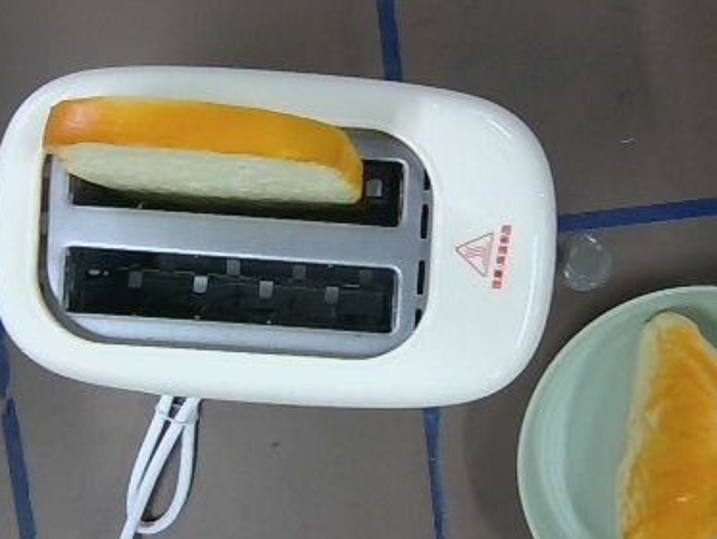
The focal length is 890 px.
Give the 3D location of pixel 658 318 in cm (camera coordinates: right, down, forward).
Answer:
(16.7, 2.7, 49.3)

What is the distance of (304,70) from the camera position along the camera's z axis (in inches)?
19.58

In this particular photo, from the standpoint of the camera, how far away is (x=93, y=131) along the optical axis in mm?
271

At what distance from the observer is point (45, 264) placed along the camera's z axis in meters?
0.344

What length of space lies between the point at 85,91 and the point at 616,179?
0.298m

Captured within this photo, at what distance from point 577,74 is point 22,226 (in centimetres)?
30.9

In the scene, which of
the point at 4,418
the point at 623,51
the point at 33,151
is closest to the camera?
the point at 33,151

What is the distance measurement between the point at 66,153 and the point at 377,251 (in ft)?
0.399

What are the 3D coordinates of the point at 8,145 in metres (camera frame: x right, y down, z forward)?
(-0.136, -0.048, 0.347)

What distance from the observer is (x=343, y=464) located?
523mm

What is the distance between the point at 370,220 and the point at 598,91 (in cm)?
21.0

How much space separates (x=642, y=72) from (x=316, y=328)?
0.262m

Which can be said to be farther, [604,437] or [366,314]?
[604,437]

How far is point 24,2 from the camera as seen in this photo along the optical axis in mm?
495

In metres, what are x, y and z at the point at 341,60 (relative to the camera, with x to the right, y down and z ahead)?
(-0.010, -0.117, 0.496)

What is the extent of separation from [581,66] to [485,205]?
0.193m

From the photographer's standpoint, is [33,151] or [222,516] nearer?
[33,151]

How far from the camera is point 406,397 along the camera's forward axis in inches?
13.72

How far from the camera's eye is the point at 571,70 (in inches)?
19.49

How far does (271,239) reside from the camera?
346 millimetres

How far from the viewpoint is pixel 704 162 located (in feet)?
1.641

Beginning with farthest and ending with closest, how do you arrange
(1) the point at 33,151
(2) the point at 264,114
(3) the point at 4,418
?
(3) the point at 4,418 → (1) the point at 33,151 → (2) the point at 264,114
